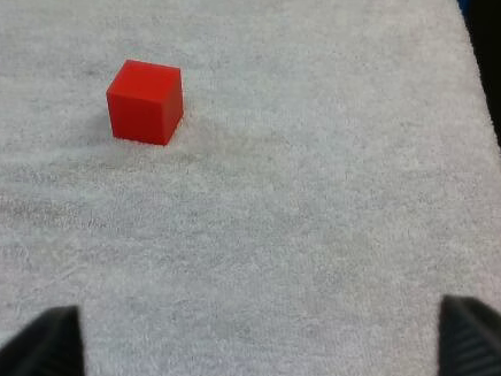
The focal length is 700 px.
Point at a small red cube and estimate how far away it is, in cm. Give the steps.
Pixel: (145, 92)
Opposite edges: (138, 141), (151, 64)
Apparent size = √((151 - 138)² + (141 - 64)²) = 78 px
Physical size ≈ 5.4 cm
Distance = focal length · physical size / apparent size = 700 · 5.4 / 78 = 48.5 cm
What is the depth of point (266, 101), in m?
0.523
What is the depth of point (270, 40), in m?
0.577
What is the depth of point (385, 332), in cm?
38.3
